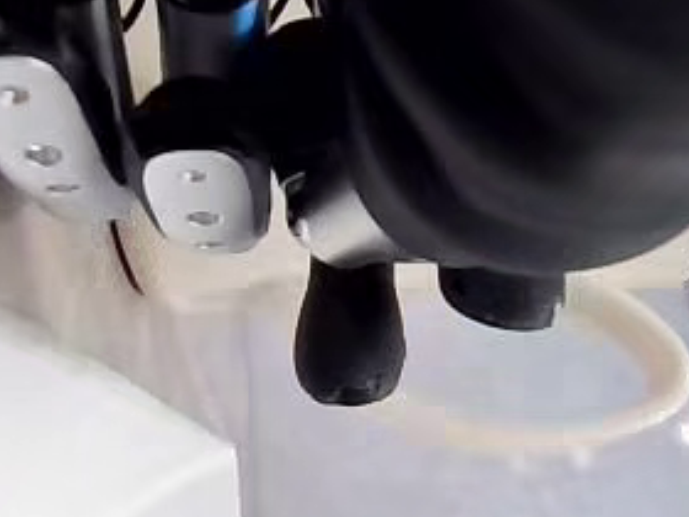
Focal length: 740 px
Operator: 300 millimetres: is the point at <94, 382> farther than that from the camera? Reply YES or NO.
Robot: NO
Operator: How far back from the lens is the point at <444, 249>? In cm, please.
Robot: 8.3 centimetres
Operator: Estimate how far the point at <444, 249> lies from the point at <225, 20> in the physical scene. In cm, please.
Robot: 4.6 centimetres
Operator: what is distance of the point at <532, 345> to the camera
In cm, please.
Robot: 49.2 centimetres
